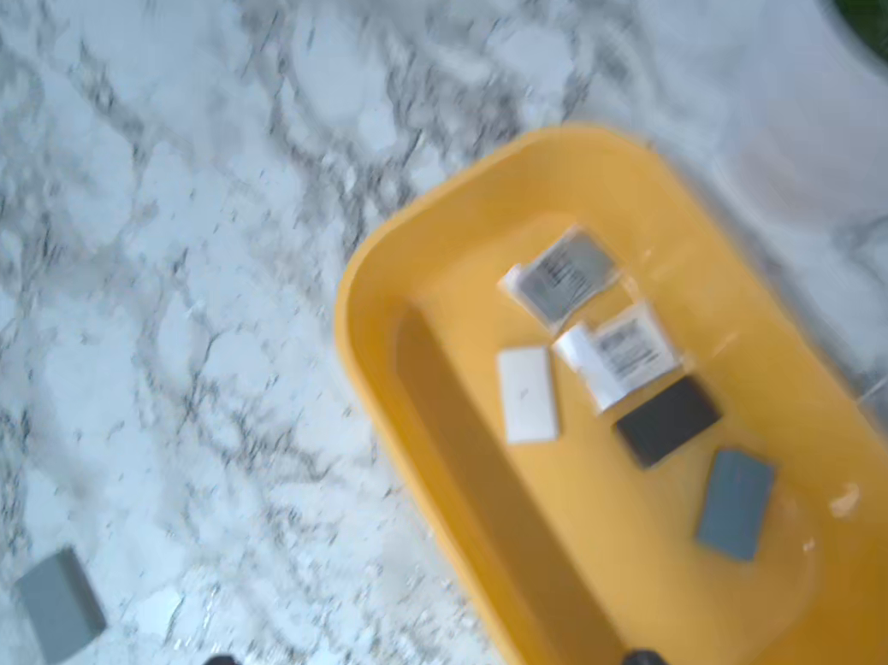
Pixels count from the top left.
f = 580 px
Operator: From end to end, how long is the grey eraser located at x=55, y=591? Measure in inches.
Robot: 1.8 inches.
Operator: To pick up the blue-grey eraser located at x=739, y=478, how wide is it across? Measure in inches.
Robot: 1.1 inches.
